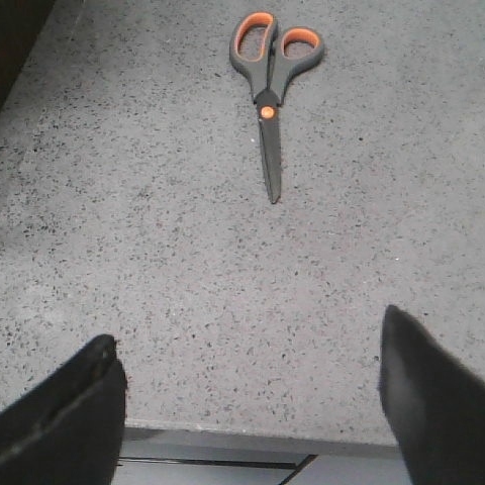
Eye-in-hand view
Q1. How far must the arm move sideways so the gripper is aligned with the scissors? Tell me briefly.
A1. Looks like 0.6 inches right.

Q2. How much up or down, in tool terms, separates the jaws' aim from the scissors? Tell me briefly.
A2. Roughly 1.9 inches up.

Q3. How deep is the scissors relative to the fingertips, in the gripper's pointing direction? Tell me briefly.
A3. Still 12.7 inches.

